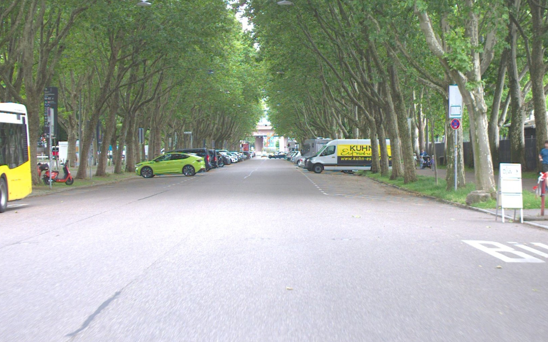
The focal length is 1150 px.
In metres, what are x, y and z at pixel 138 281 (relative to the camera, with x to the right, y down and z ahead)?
(-1.58, 1.28, 13.41)

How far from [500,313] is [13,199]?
22.7 metres

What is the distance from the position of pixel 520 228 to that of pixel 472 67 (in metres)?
13.6

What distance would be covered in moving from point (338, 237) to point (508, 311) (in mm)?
9468

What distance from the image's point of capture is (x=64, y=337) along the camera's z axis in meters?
9.33

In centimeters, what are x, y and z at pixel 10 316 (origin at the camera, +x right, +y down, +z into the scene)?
(-244, 134, 1073)

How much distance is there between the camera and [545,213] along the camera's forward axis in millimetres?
29856

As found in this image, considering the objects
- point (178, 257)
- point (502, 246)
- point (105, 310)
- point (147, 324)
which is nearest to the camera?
point (147, 324)

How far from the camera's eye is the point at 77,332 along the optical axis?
9628mm

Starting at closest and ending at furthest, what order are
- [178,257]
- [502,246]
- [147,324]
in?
[147,324] → [178,257] → [502,246]

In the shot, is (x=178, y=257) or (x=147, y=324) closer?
(x=147, y=324)

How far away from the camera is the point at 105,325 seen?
10049 mm

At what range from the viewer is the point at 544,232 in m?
23.7

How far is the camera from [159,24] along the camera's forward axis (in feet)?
221

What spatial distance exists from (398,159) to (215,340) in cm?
6598

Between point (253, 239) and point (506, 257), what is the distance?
4.85m

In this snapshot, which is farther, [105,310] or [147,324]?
[105,310]

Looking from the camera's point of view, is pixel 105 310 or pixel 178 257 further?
pixel 178 257

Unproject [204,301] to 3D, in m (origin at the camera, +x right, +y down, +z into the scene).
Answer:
(-0.70, 1.30, 11.59)

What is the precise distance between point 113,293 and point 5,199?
18.9 m

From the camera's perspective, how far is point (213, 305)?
11.3 m

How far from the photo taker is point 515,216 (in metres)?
28.7

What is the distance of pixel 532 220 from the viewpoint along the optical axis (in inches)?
1040
